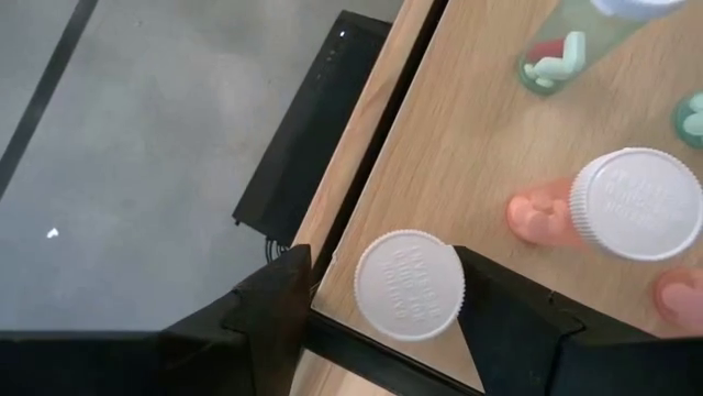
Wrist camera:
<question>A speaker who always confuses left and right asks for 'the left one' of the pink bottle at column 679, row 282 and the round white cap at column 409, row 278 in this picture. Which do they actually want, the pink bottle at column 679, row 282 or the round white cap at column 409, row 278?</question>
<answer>the pink bottle</answer>
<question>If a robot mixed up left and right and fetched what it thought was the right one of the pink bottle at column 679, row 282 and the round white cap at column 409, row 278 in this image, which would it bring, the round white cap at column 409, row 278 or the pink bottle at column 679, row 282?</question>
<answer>the round white cap</answer>
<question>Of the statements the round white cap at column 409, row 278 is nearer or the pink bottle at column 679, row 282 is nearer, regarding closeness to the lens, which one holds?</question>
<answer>the round white cap is nearer</answer>
